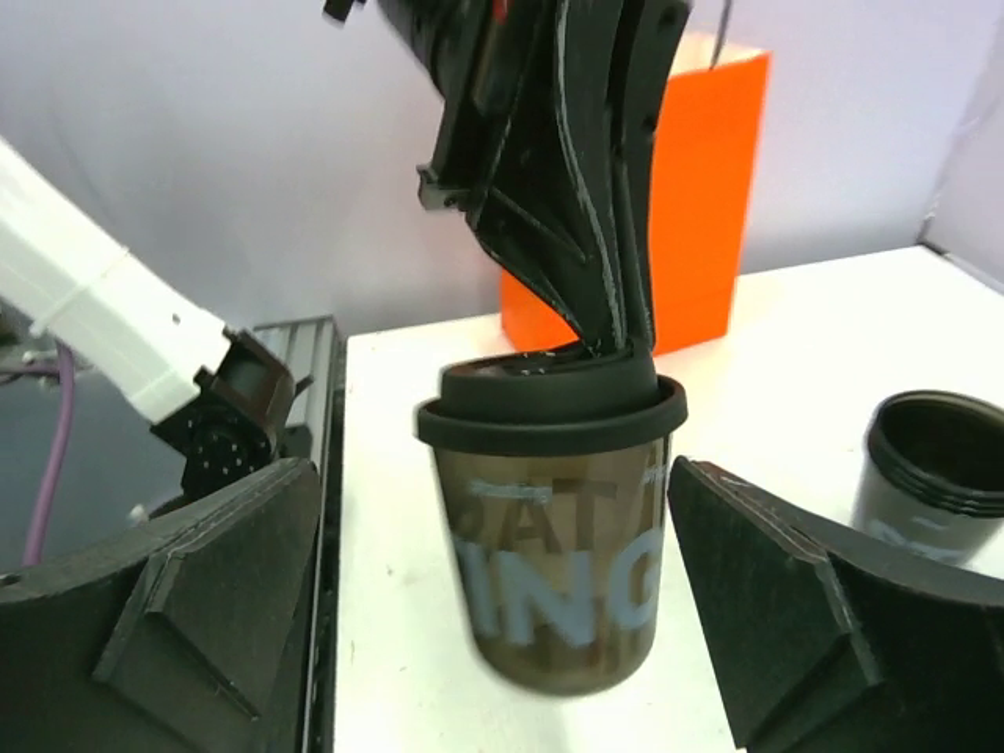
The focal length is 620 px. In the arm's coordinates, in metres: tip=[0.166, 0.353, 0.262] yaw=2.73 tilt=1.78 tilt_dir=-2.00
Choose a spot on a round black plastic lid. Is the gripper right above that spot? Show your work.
Round black plastic lid: at (567, 400)
Going straight down, the gripper lands at: (502, 601)
Offset right in the image ≈ 0.021 m
Offset up in the image ≈ 0.026 m
Image right, in the arm's axes = (cos(yaw), sin(yaw)) = (cos(2.73), sin(2.73)) = (-0.916, 0.400)
Image up, in the arm's axes = (-sin(yaw), cos(yaw)) = (-0.400, -0.916)
Move = offset right * image right + offset up * image up = 0.021 * (-0.916, 0.400) + 0.026 * (-0.400, -0.916) = (-0.030, -0.015) m
New position = tip + move = (0.166, 0.353) + (-0.030, -0.015) = (0.136, 0.338) m
Distance to move = sqrt((-0.030)^2 + (-0.015)^2) = 0.034 m
Lined up (within 0.02 m)? 0.034 >= 0.02, so no
